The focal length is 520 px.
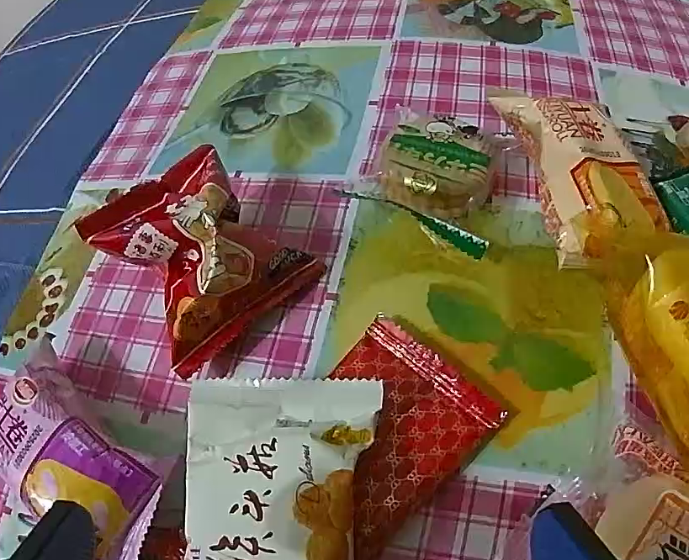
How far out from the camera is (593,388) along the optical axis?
17.0 centimetres

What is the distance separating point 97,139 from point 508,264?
259mm

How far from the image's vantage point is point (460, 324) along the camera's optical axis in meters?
0.192

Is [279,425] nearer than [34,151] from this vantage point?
Yes

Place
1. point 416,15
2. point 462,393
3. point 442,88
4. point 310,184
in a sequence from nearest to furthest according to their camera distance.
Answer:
1. point 462,393
2. point 310,184
3. point 442,88
4. point 416,15

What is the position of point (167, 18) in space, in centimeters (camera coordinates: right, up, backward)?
(-14.2, 22.7, -38.0)

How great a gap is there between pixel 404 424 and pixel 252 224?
0.117 metres

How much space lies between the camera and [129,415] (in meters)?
0.192

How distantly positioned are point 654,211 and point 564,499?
0.112 metres

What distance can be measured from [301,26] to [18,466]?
30.7 centimetres

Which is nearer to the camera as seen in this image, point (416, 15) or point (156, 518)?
point (156, 518)

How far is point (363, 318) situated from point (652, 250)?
11.0cm

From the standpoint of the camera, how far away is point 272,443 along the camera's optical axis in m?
0.149

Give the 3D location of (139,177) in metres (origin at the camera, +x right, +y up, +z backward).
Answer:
(-0.112, 0.059, -0.268)

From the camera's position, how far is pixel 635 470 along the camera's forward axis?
5.93 inches

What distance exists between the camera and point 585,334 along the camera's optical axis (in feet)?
0.598

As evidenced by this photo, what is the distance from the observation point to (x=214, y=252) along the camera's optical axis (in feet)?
0.595

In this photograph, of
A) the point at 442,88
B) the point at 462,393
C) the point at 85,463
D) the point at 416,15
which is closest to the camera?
the point at 85,463

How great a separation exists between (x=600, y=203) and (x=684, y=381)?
76 mm

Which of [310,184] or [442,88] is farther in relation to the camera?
[442,88]

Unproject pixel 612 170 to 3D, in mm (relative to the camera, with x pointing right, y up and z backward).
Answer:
(103, 45, -178)

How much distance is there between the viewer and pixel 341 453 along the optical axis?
0.145 m

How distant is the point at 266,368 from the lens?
194 mm
